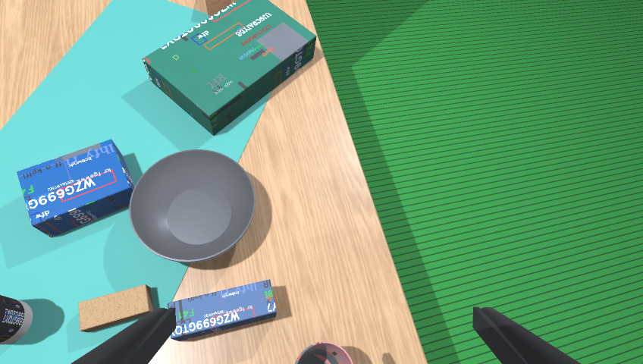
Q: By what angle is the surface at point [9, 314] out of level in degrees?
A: 90
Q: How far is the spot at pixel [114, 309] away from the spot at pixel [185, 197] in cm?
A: 14.4
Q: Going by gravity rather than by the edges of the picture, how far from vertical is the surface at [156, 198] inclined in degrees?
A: 48
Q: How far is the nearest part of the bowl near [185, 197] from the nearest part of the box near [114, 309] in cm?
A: 3.3
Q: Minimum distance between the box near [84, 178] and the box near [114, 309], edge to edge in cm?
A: 9.1
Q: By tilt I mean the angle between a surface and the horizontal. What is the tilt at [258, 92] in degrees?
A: 90
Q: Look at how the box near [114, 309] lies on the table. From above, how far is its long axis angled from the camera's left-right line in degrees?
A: 18
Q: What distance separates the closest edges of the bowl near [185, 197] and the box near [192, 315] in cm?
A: 3.5
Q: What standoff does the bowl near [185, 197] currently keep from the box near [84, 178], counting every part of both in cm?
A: 0.6
